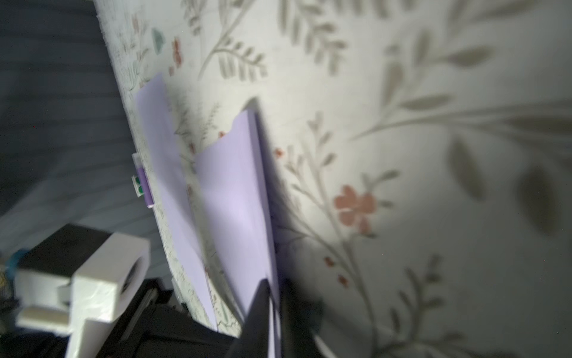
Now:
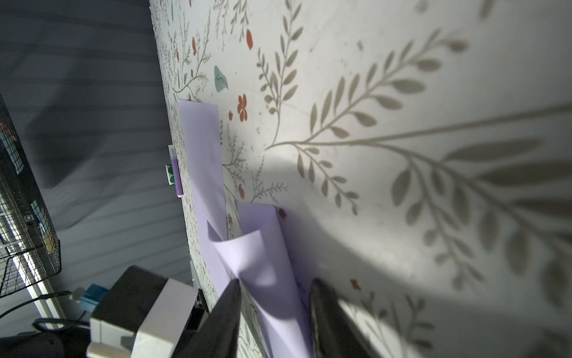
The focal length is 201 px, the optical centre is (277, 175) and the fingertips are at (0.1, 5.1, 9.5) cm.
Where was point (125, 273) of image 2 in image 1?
[59, 230]
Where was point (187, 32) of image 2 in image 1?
[128, 14]
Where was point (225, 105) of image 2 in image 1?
[165, 62]
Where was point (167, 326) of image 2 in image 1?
[110, 270]
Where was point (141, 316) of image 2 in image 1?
[78, 263]
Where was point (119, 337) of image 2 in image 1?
[53, 290]
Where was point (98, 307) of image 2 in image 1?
[24, 257]
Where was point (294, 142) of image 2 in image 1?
[216, 46]
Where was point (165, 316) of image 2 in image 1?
[107, 262]
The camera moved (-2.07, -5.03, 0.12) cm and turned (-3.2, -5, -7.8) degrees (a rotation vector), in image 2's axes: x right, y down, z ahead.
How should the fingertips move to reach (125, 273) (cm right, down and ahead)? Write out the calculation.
Match in image 1: (59, 230)
Lens distortion: small
With the camera's turn undone = (59, 230) rotated by (3.2, 5, 7.8) degrees = (92, 188)
Shift in y = 188 - 273 = -85 px
Pixels from centre = 188 - 175 = 13 px
Depth = (focal length * move down - pixels from centre * move ahead) / shift = (201 * (-5.03) - 13 * 0.12) / (-85) = (-1011.03 - 1.56) / (-85) = -1012.59 / (-85) = 11.9 cm
Right of the camera ≈ -9.0 cm
Down from the camera ≈ 5.4 cm
Offset = (right, down, depth) - fingertips = (-9.0, 5.4, 11.9) - (0.1, 5.1, 9.5) = (-9.1, 0.3, 2.4) cm
Between the fingers? no
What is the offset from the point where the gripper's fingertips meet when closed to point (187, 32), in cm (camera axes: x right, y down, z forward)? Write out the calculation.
Match in image 1: (128, 14)
Lens distortion: small
With the camera's turn undone = (128, 14) rotated by (3.2, 5, 7.8) degrees = (170, -13)
Shift in y = -13 - 32 = -45 px
Pixels from centre = -13 - 175 = -188 px
Depth = (focal length * move down - pixels from centre * move ahead) / shift = (201 * (-5.03) - (-188) * 0.12) / (-45) = (-1011.03 - (-22.56)) / (-45) = -988.47 / (-45) = 22.0 cm
Right of the camera ≈ -9.8 cm
Down from the camera ≈ -14.7 cm
Offset = (right, down, depth) - fingertips = (-9.8, -14.7, 22.0) - (0.1, 5.1, 9.5) = (-9.9, -19.8, 12.5) cm
Between the fingers? no
